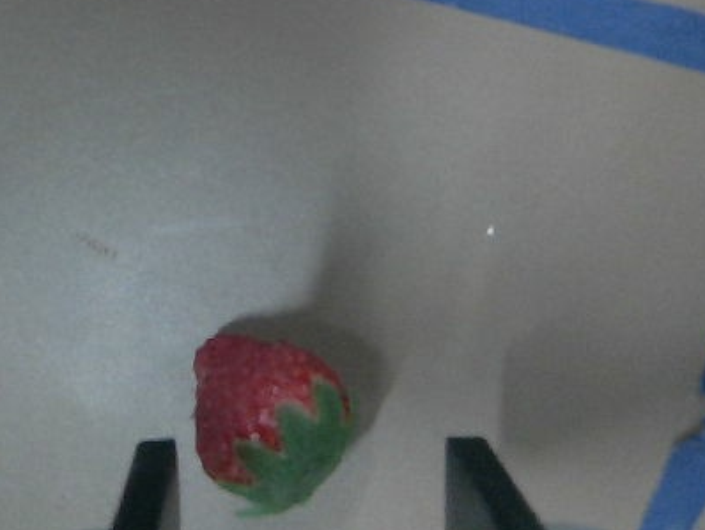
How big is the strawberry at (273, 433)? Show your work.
Actual size ≈ 3.2 cm
Endpoints: (273, 342), (273, 513)
Size in the image = 513 − 342 = 171 px
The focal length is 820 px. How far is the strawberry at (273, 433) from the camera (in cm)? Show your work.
Depth = focal length × actual size ÷ size in the image = 820 × 3.2 ÷ 171 = 15.3 cm
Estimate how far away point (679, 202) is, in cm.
15.2
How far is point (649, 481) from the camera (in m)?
0.162
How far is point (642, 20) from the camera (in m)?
0.149
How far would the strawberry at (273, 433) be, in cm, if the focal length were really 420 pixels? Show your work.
Depth = focal length × actual size ÷ size in the image = 420 × 3.2 ÷ 171 = 7.9 cm
